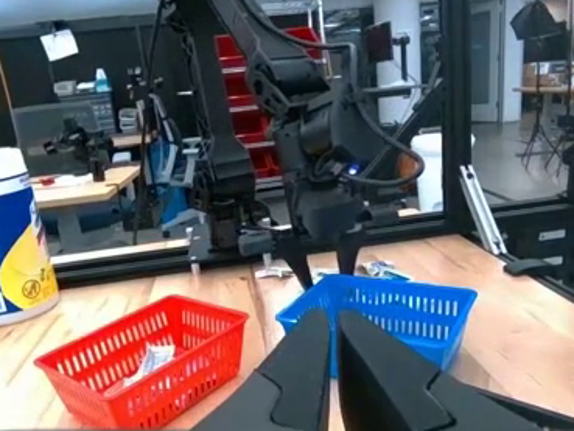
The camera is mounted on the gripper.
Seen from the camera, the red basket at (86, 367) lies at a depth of 18 in.
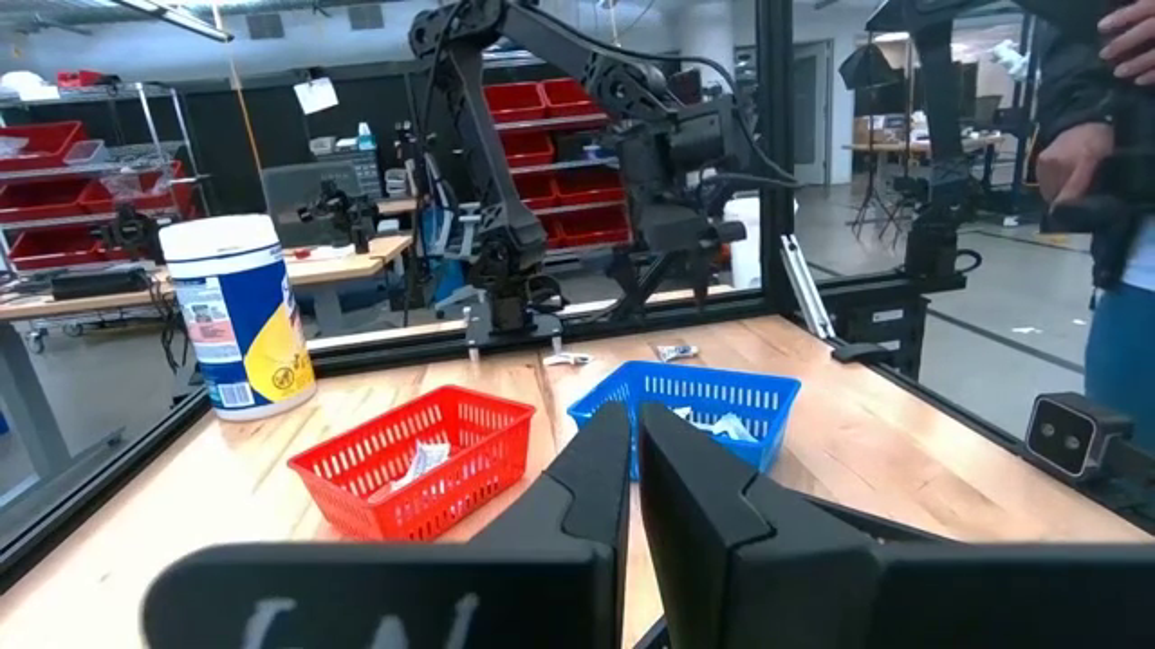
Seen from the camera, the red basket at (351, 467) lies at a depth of 17 in.
